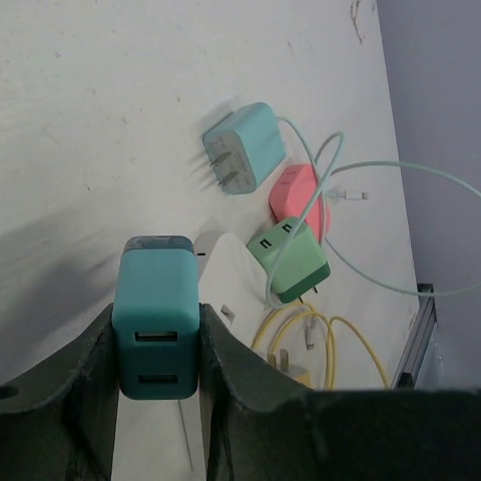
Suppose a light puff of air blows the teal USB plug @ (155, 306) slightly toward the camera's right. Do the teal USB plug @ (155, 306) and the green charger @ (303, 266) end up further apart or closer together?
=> closer together
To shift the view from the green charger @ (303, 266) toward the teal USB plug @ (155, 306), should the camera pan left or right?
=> left
